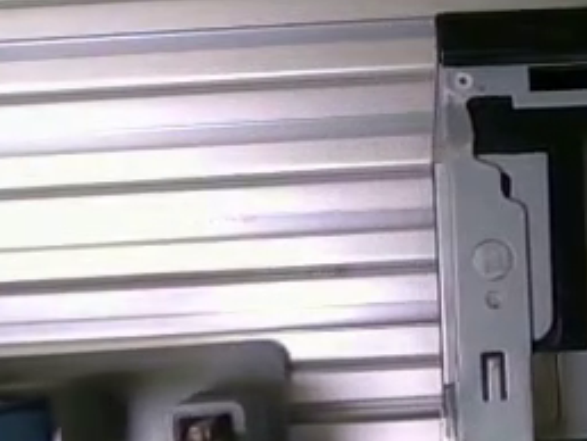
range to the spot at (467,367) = 0.20 meters
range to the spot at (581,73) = 0.21 meters
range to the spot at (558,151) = 0.21 meters
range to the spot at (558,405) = 0.21 meters
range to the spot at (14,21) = 0.41 meters
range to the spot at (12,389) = 0.39 meters
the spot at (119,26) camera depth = 0.40 meters
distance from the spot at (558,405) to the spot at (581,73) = 0.08 meters
